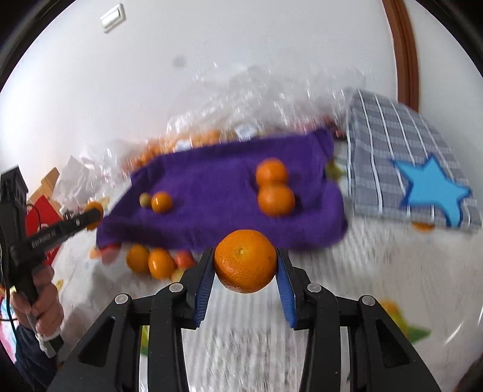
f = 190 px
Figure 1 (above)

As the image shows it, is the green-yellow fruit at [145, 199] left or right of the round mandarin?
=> left
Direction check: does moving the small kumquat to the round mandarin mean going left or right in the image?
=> right
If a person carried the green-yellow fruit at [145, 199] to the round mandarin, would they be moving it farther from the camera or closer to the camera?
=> closer
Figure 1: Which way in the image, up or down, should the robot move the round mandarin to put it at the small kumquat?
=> up
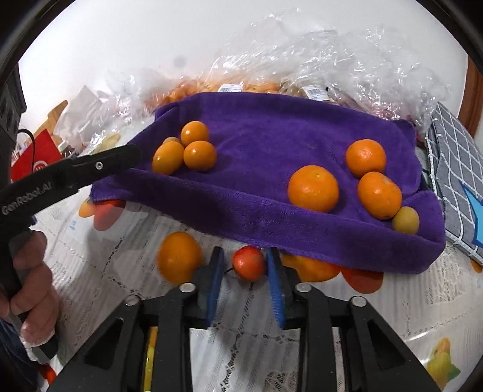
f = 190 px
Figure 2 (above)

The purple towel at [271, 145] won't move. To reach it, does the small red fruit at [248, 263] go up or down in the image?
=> up
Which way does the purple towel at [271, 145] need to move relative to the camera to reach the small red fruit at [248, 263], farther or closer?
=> closer
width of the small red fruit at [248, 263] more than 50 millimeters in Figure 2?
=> No
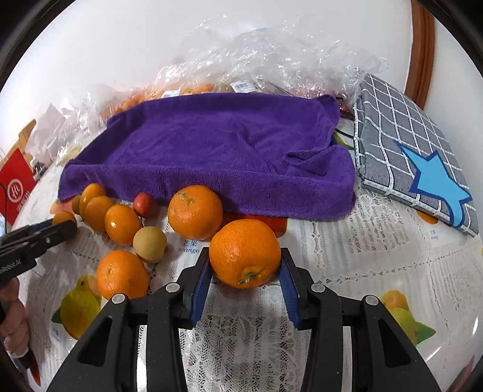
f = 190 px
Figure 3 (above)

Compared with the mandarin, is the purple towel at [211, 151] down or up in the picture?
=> up
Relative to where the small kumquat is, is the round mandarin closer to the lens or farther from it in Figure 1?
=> closer
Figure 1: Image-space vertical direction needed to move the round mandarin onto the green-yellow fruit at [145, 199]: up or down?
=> up
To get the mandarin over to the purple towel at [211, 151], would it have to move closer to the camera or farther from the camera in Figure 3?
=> farther
